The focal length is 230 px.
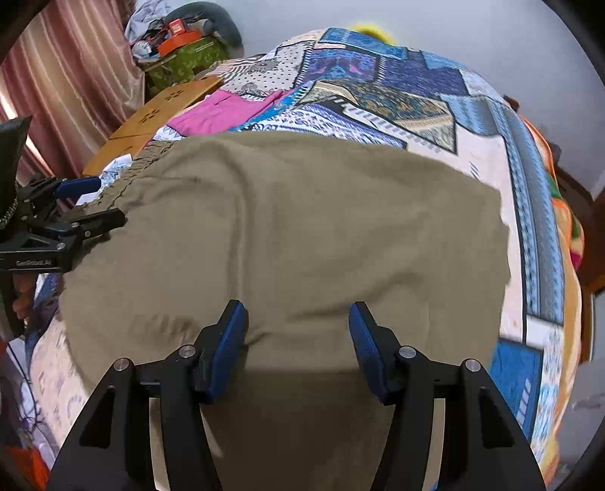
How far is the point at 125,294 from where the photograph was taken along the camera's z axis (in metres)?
0.123

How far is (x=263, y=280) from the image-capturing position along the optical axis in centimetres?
13.0

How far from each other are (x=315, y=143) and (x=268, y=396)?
19.4 cm

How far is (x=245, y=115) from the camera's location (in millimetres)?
385

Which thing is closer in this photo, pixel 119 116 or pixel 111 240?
pixel 111 240

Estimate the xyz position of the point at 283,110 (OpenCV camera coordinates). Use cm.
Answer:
(-1.8, -20.6, 30.0)

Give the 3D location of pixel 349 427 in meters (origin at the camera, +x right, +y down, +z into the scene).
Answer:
(0.028, 0.093, 0.094)

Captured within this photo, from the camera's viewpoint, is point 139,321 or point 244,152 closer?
point 139,321

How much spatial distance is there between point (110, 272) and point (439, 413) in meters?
0.238

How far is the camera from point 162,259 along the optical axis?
136 millimetres

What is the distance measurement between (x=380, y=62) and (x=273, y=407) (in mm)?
686

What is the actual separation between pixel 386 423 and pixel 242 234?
14.0 centimetres

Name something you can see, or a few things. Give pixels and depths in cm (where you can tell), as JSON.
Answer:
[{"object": "curtain", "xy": [64, 76]}, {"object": "pants", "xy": [303, 227], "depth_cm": 15.1}]

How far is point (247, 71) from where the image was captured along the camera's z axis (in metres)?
0.498

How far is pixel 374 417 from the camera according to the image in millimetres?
96

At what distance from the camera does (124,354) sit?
104 millimetres

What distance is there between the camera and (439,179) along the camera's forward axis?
7.19 inches

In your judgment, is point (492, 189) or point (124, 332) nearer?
point (124, 332)
